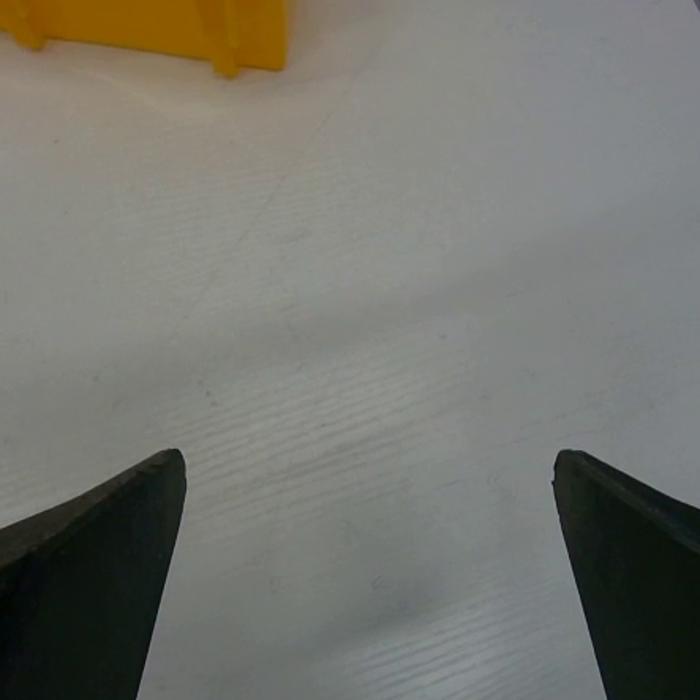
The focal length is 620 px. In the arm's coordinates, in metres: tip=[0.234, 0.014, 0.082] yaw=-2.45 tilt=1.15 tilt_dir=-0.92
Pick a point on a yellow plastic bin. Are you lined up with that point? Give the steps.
Yellow plastic bin: pixel (231, 29)
Going straight down, the gripper lands at: (351, 492)
Gap right in the picture ≈ -0.055 m
Gap up in the picture ≈ 0.187 m
Picture right, in the arm's axes = (cos(yaw), sin(yaw)) = (cos(-2.45), sin(-2.45)) = (-0.770, -0.638)
Picture up, in the arm's axes = (-sin(yaw), cos(yaw)) = (0.638, -0.770)
Move = gap right × picture right + gap up × picture up = -0.055 × (-0.770, -0.638) + 0.187 × (0.638, -0.770) = (0.162, -0.109) m
New position = tip + move = (0.234, 0.014) + (0.162, -0.109) = (0.396, -0.095) m
Length of the move = √(0.162² + (-0.109)²) = 0.195 m
Lined up (within 0.02 m)? 0.195 ≥ 0.02, so no
